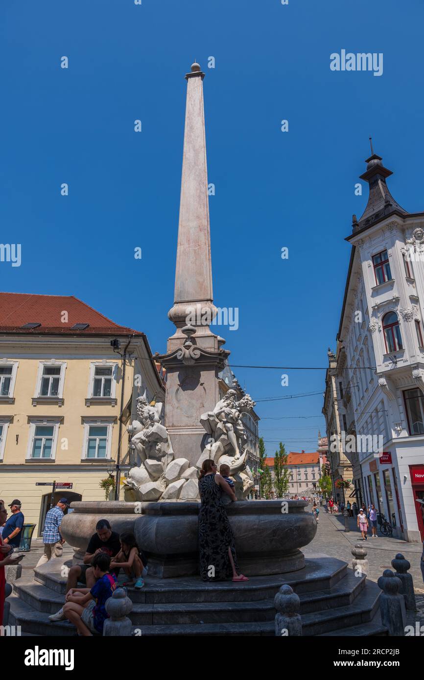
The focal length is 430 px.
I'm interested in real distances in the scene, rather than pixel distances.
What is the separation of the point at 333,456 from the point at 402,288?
158 ft

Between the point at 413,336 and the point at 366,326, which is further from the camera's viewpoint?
the point at 366,326

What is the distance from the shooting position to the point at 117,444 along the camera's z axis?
2406 centimetres

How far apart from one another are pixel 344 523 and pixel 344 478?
1820cm

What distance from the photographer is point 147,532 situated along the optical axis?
552cm

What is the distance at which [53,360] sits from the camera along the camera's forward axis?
25672mm

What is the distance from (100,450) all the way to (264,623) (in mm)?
21130

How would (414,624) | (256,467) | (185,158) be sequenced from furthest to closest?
(256,467) > (185,158) > (414,624)

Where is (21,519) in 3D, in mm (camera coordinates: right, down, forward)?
(-4542, 4296, 10344)

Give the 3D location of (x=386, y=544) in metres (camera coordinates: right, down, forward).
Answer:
(7.11, 8.35, 17.69)

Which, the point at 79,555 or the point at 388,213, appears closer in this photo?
the point at 79,555

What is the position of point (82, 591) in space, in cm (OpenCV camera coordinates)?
(-138, 268, 461)

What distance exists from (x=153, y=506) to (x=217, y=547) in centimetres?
102

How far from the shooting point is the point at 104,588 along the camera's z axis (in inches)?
168

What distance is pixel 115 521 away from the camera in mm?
6527

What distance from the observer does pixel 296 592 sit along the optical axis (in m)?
5.26

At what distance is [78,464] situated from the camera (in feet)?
77.8

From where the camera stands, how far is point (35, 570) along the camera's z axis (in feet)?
23.4

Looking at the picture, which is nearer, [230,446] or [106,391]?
[230,446]

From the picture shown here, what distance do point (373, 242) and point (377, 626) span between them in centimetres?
2108

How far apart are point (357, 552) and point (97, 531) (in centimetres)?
566

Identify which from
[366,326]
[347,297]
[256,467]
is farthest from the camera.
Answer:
[256,467]

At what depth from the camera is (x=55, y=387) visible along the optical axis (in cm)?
2548
